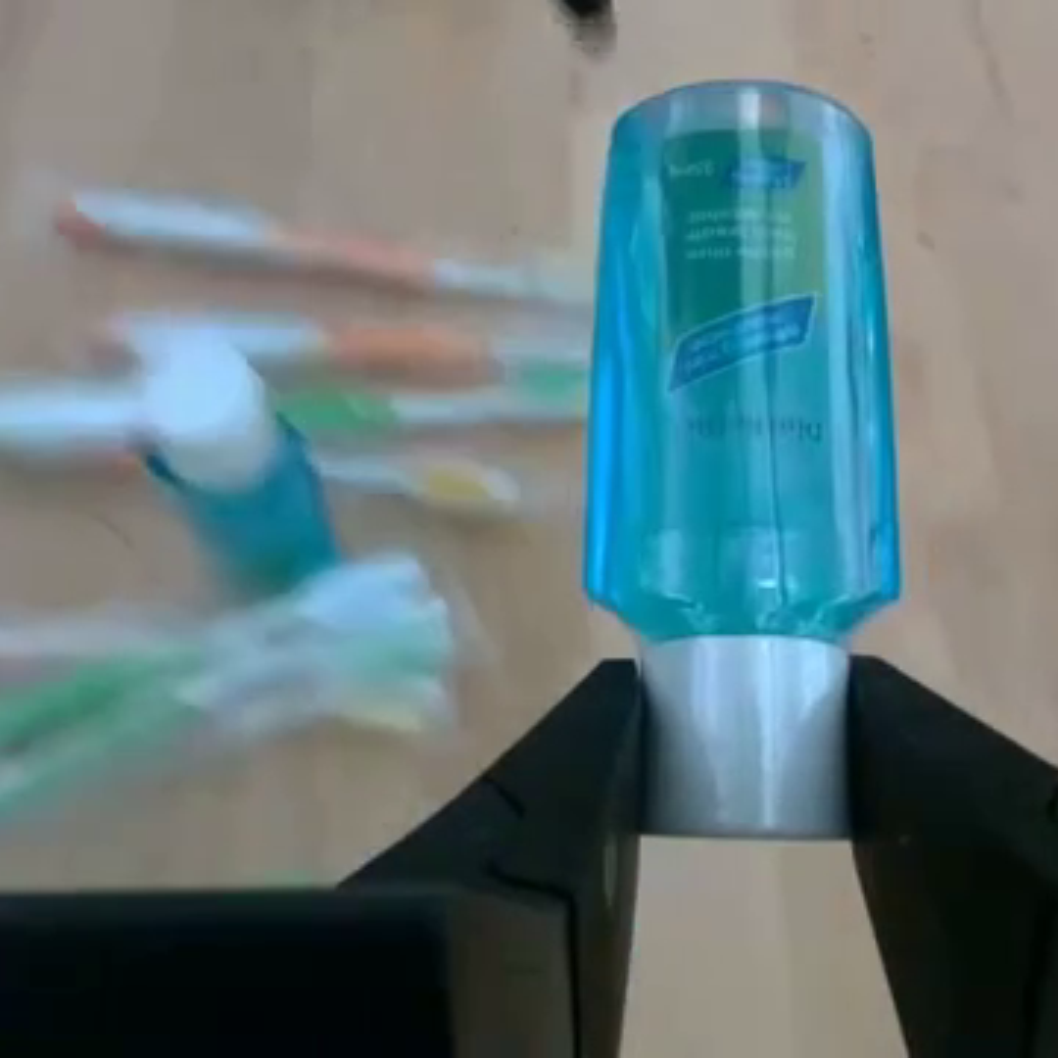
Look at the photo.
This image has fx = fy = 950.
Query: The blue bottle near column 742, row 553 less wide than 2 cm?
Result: No.
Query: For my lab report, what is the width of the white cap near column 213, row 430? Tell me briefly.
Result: Just about 2.3 cm.
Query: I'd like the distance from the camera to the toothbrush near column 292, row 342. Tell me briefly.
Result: Maybe 28.6 cm.
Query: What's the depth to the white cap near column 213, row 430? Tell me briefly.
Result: Approximately 18.0 cm.
